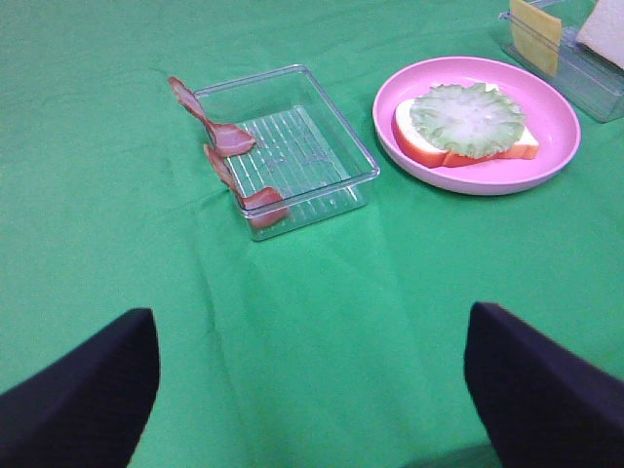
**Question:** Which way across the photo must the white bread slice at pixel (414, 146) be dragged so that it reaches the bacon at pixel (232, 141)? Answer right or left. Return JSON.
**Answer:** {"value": "left"}

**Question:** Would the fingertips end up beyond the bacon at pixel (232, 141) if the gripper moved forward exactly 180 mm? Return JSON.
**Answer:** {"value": false}

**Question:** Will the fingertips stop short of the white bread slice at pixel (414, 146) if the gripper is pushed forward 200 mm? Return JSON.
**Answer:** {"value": true}

